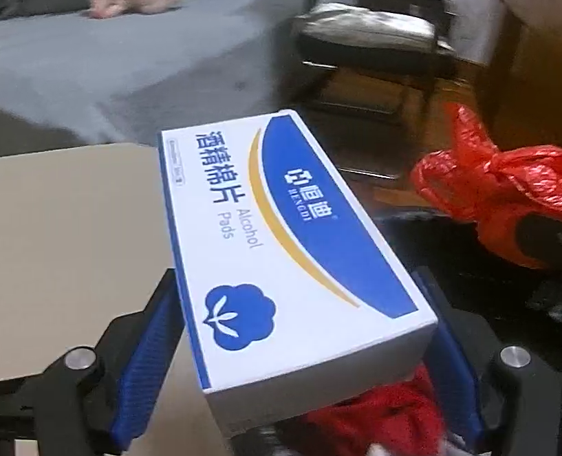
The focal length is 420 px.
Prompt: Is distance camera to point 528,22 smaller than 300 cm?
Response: yes

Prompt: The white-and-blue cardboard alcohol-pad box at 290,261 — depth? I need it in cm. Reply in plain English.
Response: From where the picture was taken, the white-and-blue cardboard alcohol-pad box at 290,261 is about 10.4 cm away.

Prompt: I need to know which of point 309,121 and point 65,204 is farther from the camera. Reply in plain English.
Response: Ranking point 309,121 and point 65,204 by depth, the farther comes out as point 309,121.

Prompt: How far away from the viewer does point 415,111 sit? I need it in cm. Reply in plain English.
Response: The distance from the camera to point 415,111 is 180.4 cm.

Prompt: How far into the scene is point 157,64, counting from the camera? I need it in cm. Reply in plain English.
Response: The z-distance from the camera to point 157,64 is 78.8 cm.

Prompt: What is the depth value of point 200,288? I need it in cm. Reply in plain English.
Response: Measured from the camera, point 200,288 is 9.8 cm away.

